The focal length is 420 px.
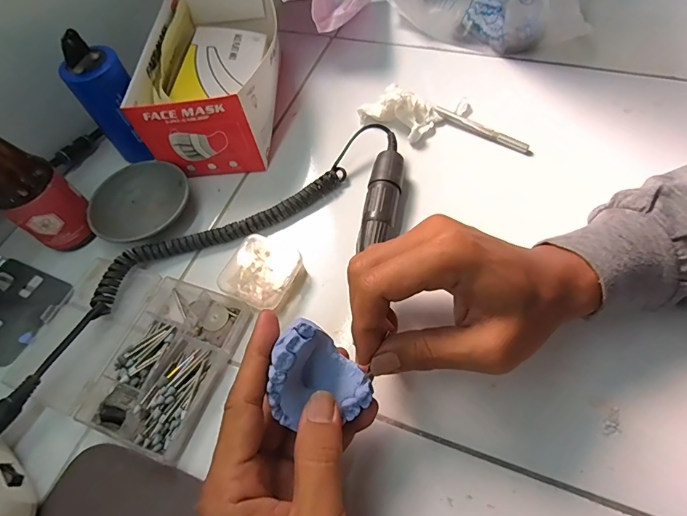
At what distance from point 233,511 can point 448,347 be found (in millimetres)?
134

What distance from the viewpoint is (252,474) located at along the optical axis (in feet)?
0.685

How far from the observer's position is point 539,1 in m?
0.394

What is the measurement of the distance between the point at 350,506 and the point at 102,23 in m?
0.661

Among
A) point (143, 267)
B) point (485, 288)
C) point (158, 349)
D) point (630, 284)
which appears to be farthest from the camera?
point (143, 267)

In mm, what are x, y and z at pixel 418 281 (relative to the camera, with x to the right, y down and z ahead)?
(40, 13, 221)

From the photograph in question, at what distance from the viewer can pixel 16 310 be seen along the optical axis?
0.358 metres

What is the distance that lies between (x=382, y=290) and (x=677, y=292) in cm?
19.1

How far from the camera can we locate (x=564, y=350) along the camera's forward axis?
0.934 ft

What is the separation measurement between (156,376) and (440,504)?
21.0cm

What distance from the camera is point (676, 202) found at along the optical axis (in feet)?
0.857

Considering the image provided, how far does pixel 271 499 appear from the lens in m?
0.210

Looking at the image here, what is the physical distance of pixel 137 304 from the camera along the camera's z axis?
34.5 cm

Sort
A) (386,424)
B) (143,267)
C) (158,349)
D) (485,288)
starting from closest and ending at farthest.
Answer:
1. (485,288)
2. (386,424)
3. (158,349)
4. (143,267)

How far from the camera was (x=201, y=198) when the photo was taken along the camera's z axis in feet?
1.301

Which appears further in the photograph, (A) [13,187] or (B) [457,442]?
(A) [13,187]

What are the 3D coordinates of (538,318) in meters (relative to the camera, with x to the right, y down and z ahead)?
(0.107, 0.033, 0.228)

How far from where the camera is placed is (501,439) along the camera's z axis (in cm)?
26.9

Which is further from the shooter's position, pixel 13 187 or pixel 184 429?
pixel 13 187

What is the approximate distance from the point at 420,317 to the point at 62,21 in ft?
1.938

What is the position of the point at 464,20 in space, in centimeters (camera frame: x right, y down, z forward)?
(13.6, -26.8, 46.5)

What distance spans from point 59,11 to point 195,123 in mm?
356

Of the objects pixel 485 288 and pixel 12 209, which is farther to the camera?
pixel 12 209
